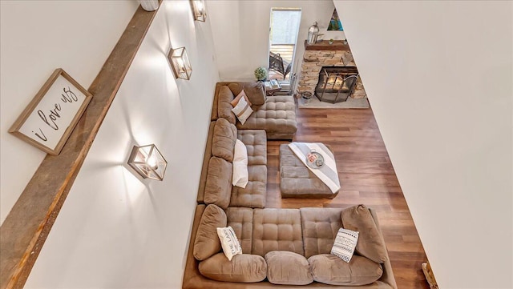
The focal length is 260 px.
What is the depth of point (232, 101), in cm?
397.4
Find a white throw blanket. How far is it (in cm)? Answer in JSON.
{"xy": [325, 169], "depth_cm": 349.3}
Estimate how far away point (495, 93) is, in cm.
115.2
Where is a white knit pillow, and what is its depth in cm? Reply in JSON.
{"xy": [240, 165], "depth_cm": 337.8}
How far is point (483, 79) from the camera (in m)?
1.186
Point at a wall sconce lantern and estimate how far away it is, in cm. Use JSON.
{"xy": [147, 162], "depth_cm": 177.1}
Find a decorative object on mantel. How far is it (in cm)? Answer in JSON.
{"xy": [52, 113], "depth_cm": 125.5}
